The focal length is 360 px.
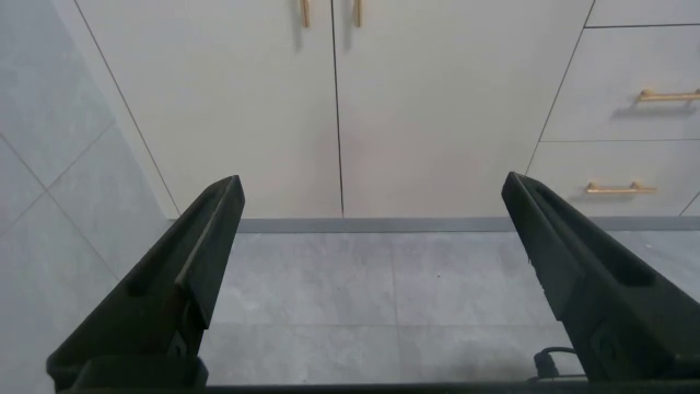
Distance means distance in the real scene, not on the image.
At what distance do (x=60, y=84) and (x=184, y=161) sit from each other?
0.255 m

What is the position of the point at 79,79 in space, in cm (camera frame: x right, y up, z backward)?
(-47.1, 21.6, -63.1)

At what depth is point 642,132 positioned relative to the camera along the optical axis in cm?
75.7

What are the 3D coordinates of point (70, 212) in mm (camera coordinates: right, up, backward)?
(-474, -18, -615)

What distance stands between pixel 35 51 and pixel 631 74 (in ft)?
3.321

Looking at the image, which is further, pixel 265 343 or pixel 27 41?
pixel 265 343

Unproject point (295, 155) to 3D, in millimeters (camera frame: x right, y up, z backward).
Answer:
(-112, 100, -787)

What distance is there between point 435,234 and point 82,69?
2.898 ft

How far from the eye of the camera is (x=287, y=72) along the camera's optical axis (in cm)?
65.8

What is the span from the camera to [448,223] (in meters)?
1.018

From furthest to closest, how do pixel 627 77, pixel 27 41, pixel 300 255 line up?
1. pixel 300 255
2. pixel 627 77
3. pixel 27 41

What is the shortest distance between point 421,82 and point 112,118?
23.97 inches

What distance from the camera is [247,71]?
65.6cm

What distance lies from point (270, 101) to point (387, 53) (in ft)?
0.780

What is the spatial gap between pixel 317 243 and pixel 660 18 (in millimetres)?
853

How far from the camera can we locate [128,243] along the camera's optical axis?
2.515ft

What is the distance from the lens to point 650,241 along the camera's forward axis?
986 mm

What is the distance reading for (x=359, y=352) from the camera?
0.797 meters

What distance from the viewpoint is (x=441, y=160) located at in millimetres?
795

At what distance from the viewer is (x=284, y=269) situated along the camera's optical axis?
96.3 centimetres

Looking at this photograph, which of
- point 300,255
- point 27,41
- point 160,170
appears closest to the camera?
point 27,41

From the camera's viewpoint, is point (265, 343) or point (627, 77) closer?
point (627, 77)

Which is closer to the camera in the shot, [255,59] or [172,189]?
[255,59]
